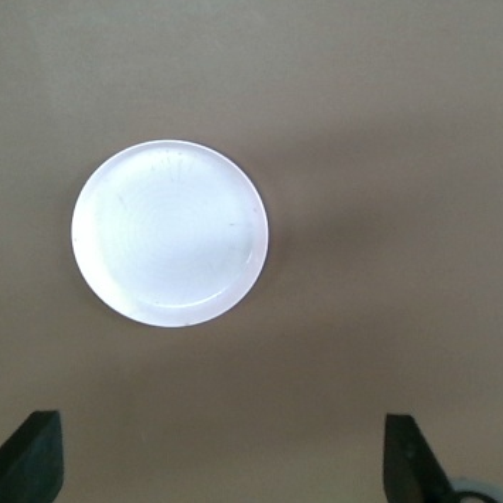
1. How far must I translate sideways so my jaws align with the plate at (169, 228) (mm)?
left 80
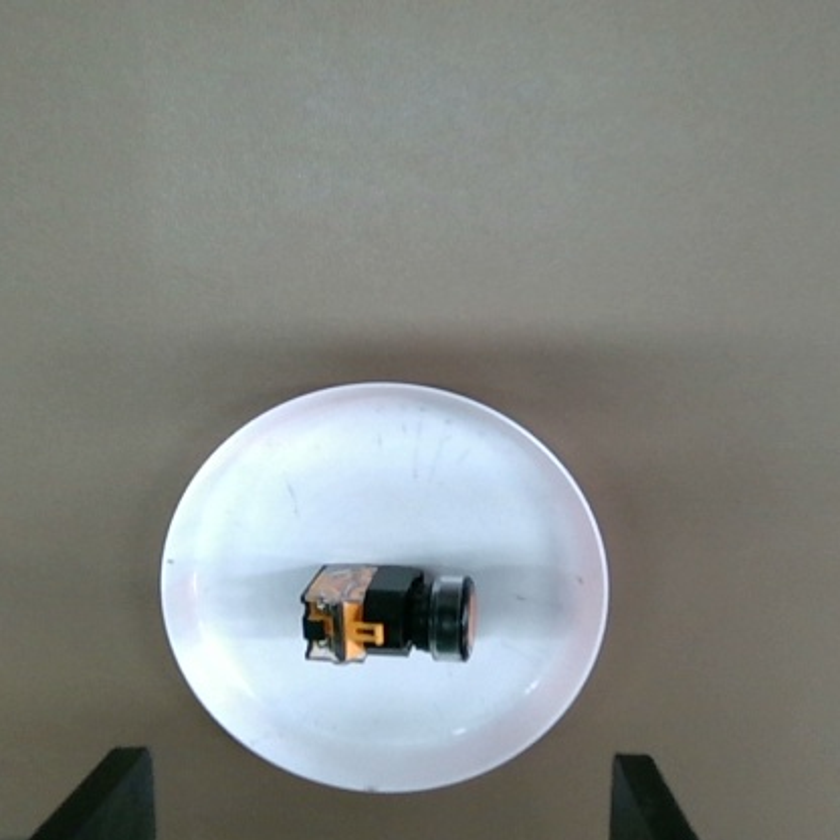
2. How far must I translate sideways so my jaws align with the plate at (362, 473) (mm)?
left 21
